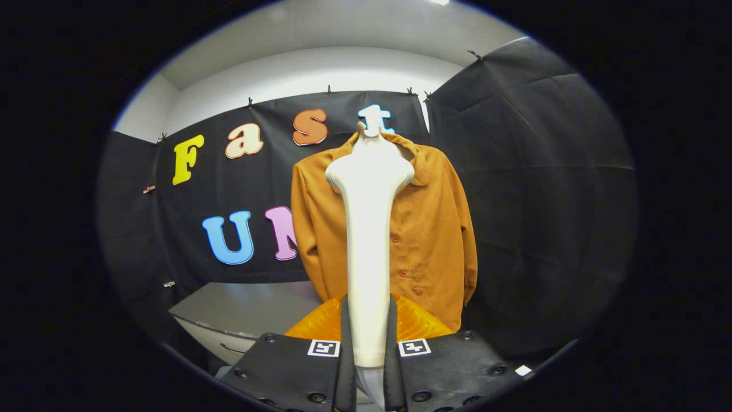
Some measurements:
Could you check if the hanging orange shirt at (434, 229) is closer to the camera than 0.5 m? Yes.
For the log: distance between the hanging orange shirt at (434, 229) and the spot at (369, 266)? The distance is about 0.347 m.
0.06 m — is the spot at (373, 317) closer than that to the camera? No.
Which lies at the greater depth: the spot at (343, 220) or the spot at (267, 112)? The spot at (267, 112) is further away.
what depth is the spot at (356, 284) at Roughly 0.115 m from the viewpoint.
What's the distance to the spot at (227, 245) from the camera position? 0.774 m from the camera.
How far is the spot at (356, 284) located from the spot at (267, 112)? Best guess: 1.161 m.
